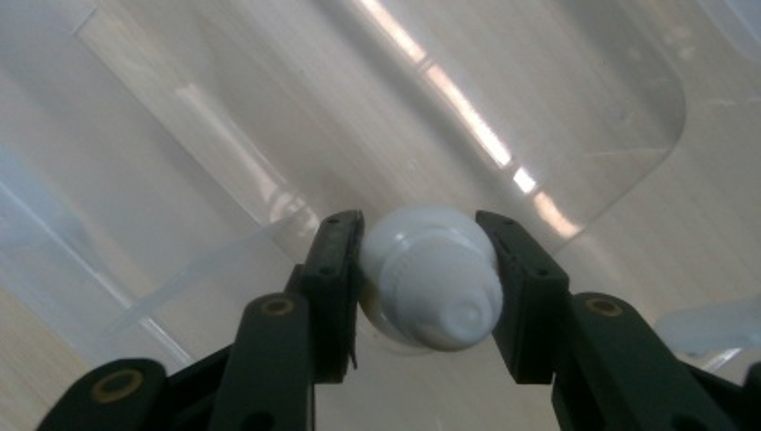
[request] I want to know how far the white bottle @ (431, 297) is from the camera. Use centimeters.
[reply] 7.0
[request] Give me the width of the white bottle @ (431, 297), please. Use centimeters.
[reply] 2.7
